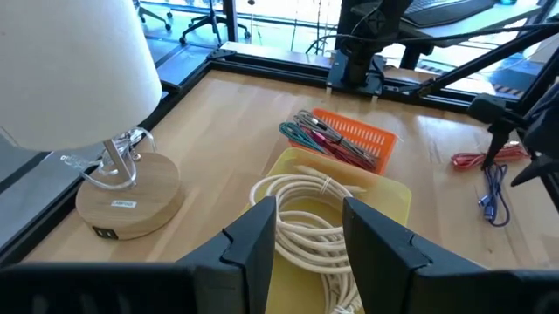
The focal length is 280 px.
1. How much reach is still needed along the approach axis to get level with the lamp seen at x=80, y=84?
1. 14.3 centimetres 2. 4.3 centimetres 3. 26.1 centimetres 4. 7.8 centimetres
1
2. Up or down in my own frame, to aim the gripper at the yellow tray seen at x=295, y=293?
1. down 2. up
1
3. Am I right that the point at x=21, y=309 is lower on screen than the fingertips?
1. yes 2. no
1
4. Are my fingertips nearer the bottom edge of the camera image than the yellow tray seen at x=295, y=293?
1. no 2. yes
1
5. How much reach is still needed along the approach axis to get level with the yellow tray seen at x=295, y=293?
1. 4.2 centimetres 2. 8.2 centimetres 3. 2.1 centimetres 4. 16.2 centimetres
4
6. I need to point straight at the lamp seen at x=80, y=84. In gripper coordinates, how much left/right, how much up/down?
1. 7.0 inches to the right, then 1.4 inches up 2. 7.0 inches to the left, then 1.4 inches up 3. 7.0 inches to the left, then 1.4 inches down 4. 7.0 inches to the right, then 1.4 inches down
2
